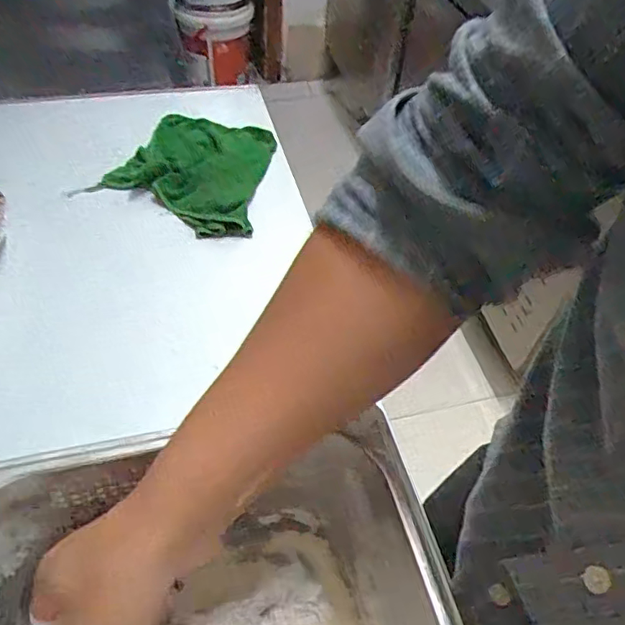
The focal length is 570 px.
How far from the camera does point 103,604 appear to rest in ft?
0.90

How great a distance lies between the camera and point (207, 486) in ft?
0.90

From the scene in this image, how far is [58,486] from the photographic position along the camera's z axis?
12.65 inches

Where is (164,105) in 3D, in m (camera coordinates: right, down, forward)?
(-0.218, -0.304, 0.844)

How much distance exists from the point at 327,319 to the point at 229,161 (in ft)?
1.65

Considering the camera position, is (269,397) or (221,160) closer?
(269,397)

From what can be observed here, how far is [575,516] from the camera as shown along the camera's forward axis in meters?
0.27

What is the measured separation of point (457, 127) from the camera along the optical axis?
240mm

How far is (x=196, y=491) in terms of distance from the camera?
0.27 metres

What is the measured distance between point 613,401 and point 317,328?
138 mm

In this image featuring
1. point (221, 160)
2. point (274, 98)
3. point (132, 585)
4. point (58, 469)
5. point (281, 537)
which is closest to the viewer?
point (132, 585)

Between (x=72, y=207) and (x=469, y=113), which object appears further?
(x=72, y=207)

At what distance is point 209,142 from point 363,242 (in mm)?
540

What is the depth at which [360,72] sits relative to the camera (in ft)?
1.97

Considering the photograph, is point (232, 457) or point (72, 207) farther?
point (72, 207)

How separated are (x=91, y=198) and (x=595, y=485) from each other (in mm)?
598

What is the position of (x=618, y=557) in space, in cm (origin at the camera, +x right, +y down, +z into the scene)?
(12.9, 10.4, 24.3)

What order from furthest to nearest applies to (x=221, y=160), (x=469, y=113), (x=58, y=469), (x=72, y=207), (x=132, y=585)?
1. (x=221, y=160)
2. (x=72, y=207)
3. (x=58, y=469)
4. (x=132, y=585)
5. (x=469, y=113)

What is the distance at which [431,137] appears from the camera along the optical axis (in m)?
0.25

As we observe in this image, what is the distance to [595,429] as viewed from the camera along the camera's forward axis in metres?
0.27

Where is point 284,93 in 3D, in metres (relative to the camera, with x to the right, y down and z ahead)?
(-0.042, -0.324, 0.850)

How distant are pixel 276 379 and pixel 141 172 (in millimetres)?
491

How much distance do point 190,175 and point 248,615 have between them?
0.52 m
